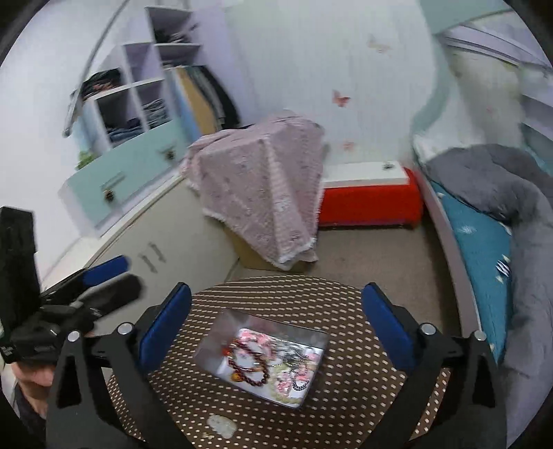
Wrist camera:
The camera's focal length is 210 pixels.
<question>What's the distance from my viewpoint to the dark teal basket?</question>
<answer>The camera can't see the dark teal basket from here.</answer>
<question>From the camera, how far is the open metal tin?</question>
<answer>By my estimate, the open metal tin is 0.259 m from the camera.</answer>
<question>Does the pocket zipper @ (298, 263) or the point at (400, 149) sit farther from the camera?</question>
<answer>I can't spot any pocket zipper.</answer>
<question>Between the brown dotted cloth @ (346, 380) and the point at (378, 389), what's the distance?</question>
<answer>Between the brown dotted cloth @ (346, 380) and the point at (378, 389), the distance is 0.044 m.</answer>
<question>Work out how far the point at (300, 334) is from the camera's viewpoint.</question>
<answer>The depth at the point at (300, 334) is 0.230 m.</answer>
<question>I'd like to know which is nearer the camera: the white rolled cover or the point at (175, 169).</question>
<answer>I'd need a view that shows the white rolled cover, and this one doesn't.</answer>
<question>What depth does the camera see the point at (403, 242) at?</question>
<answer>The point at (403, 242) is at a depth of 1.215 m.</answer>
